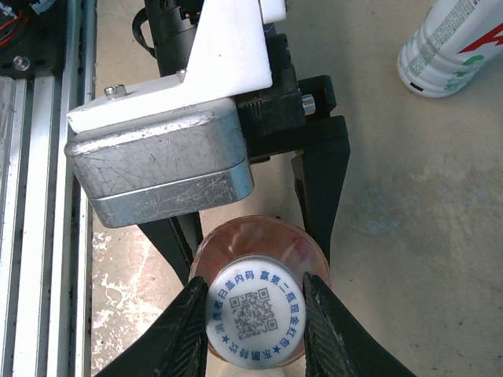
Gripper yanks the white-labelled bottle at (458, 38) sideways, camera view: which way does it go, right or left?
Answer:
left
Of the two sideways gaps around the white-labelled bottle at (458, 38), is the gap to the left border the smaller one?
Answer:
no
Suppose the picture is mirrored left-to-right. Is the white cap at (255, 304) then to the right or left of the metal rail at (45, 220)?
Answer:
left
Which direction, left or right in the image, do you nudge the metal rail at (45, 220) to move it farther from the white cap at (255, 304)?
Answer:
left
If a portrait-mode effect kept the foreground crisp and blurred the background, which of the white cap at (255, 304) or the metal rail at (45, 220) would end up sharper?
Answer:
the white cap
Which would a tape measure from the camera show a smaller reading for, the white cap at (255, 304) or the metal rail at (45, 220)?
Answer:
the white cap
